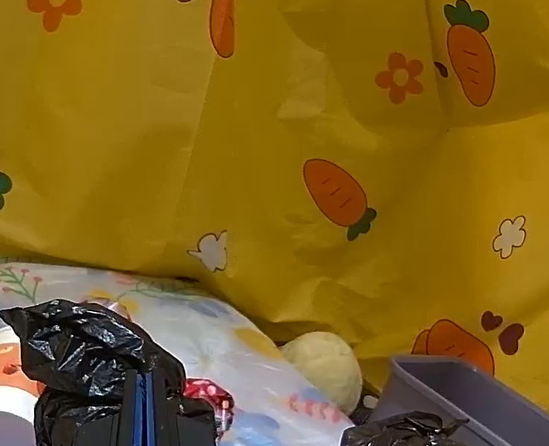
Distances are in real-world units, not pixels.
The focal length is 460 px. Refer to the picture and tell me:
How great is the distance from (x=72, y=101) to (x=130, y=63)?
8.2cm

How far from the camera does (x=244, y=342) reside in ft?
1.68

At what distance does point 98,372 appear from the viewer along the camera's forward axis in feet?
0.40

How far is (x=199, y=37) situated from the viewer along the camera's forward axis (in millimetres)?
459

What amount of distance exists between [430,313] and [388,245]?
14.0 cm

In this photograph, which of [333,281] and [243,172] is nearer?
[243,172]

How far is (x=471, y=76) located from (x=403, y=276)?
0.36 metres

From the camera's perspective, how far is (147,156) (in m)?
0.49

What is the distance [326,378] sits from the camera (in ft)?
1.92

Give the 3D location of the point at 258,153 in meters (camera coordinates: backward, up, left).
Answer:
(-0.639, 0.098, 0.021)

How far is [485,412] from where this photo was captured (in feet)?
1.72

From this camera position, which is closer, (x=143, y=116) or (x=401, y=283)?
(x=143, y=116)

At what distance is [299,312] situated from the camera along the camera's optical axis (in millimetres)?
732

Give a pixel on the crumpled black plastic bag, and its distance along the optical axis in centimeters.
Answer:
[87,354], 12.7 centimeters

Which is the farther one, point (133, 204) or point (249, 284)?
point (249, 284)

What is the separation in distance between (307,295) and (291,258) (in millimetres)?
74

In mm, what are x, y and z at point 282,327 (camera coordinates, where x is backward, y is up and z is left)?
(-720, -166, -16)

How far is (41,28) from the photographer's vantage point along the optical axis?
45.6cm
